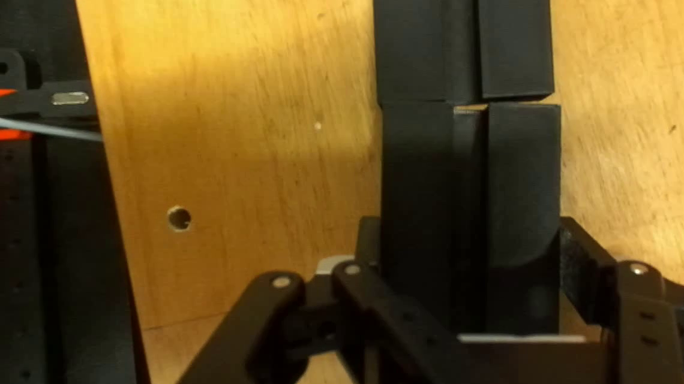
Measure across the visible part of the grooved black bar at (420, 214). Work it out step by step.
Actual span: about 2.2 cm
Opposite edges: (381, 214), (452, 215)
Apparent span = sqrt((452 - 381)^2 + (215 - 214)^2) = 71 px
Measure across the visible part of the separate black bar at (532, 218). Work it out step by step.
Actual span: about 2.3 cm
Opposite edges: (488, 218), (558, 218)
Apparent span = 558 - 488 = 70 px
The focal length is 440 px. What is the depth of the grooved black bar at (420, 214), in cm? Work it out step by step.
Distance = focal length * actual span / apparent span = 440 * 2.2 / 71 = 13.6 cm
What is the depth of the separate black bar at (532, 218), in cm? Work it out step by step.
Distance = focal length * actual span / apparent span = 440 * 2.3 / 70 = 14.5 cm
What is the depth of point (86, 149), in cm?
26.8
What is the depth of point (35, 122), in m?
0.238
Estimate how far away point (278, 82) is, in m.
0.178
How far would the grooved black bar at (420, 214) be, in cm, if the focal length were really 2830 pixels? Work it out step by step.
Distance = focal length * actual span / apparent span = 2830 * 2.2 / 71 = 87.7 cm
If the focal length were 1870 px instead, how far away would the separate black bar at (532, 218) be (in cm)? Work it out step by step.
Distance = focal length * actual span / apparent span = 1870 * 2.3 / 70 = 61.4 cm
